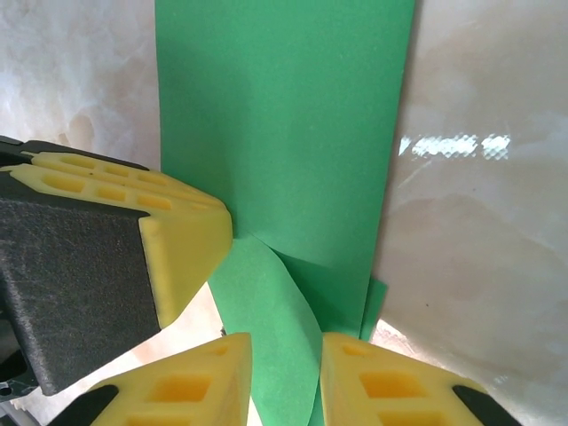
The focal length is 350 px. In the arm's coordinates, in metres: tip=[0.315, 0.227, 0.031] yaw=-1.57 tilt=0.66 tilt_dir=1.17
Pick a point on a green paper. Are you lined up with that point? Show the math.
Green paper: pixel (263, 303)
Where the gripper would land if lowered straight down: (327, 315)
Offset right in the picture ≈ -0.027 m
Offset up in the picture ≈ -0.003 m
Picture right, in the arm's axes = (cos(yaw), sin(yaw)) = (cos(-1.57), sin(-1.57)) = (0.001, -1.000)
Picture up, in the arm's axes = (-sin(yaw), cos(yaw)) = (1.000, 0.001)
Move = offset right · picture right + offset up · picture up = -0.027 · (0.001, -1.000) + (-0.003) · (1.000, 0.001) = (-0.003, 0.027) m
Goal = tip + move = (0.315, 0.227) + (-0.003, 0.027) = (0.312, 0.254) m
Length of the move = √((-0.003)² + 0.027²) = 0.027 m
Lined up (within 0.02 m)? 0.027 ≥ 0.02, so no
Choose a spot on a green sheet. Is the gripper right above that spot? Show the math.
Green sheet: pixel (279, 93)
Where the gripper would land if lowered straight down: (327, 315)
Offset right in the picture ≈ -0.017 m
Offset up in the picture ≈ 0.068 m
Picture right, in the arm's axes = (cos(yaw), sin(yaw)) = (cos(-1.57), sin(-1.57)) = (0.001, -1.000)
Picture up, in the arm's axes = (-sin(yaw), cos(yaw)) = (1.000, 0.001)
Move = offset right · picture right + offset up · picture up = -0.017 · (0.001, -1.000) + 0.068 · (1.000, 0.001) = (0.068, 0.017) m
Goal = tip + move = (0.315, 0.227) + (0.068, 0.017) = (0.383, 0.244) m
Length of the move = √(0.068² + 0.017²) = 0.070 m
Lined up (within 0.02 m)? 0.070 ≥ 0.02, so no
